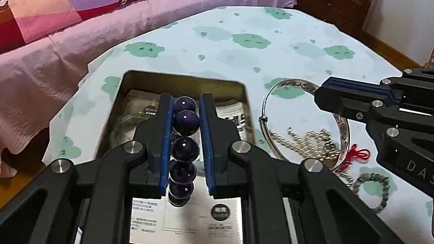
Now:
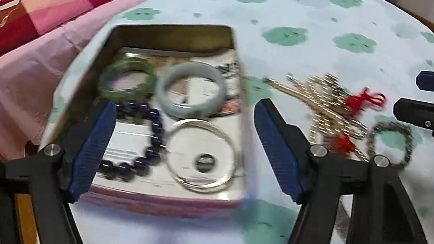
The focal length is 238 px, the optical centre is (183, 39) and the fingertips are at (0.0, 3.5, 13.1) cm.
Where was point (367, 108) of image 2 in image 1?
[353, 161]
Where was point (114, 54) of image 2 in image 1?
[123, 98]
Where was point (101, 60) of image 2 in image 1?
[115, 111]
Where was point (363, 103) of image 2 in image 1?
[351, 157]
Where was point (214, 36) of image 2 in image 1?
[226, 88]
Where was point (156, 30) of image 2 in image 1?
[169, 78]
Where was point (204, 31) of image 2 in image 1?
[216, 84]
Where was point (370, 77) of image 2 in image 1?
[358, 133]
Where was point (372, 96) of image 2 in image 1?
[359, 151]
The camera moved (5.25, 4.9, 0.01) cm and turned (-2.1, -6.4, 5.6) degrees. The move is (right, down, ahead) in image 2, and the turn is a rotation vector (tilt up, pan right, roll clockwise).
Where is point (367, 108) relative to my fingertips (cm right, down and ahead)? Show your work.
In image 1: (353, 161)
Lens distortion: too large to triangulate
Estimated depth ≈ 19.3 cm
Right of the camera ≈ 19.8 cm
Down from the camera ≈ 7.5 cm
From the fingertips = (right, down, depth) - fingertips = (19.8, 7.5, 19.3) - (0.0, 3.5, 13.1) = (19.8, 4.0, 6.2) cm
Between the fingers? no
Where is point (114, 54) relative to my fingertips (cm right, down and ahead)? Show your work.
In image 1: (123, 98)
Lens distortion: small
Corrected for the turn = (123, 98) rotated by (2.1, 6.4, -5.6) degrees = (156, 92)
Shift in x = 156 - 114 = 42 px
Pixels from centre = 156 - 183 = -27 px
Depth = (focal length · move right - pixels from centre · move ahead) / shift = (238 · 5.25 - (-27) · 0.01) / 42 = (1249.5 - (-0.27)) / 42 = 1249.77 / 42 = 29.8 cm
Right of the camera ≈ -9.0 cm
Down from the camera ≈ 1.9 cm
From the fingertips = (right, down, depth) - fingertips = (-9.0, 1.9, 29.8) - (0.0, 3.5, 13.1) = (-9.0, -1.6, 16.7) cm
Between the fingers? no
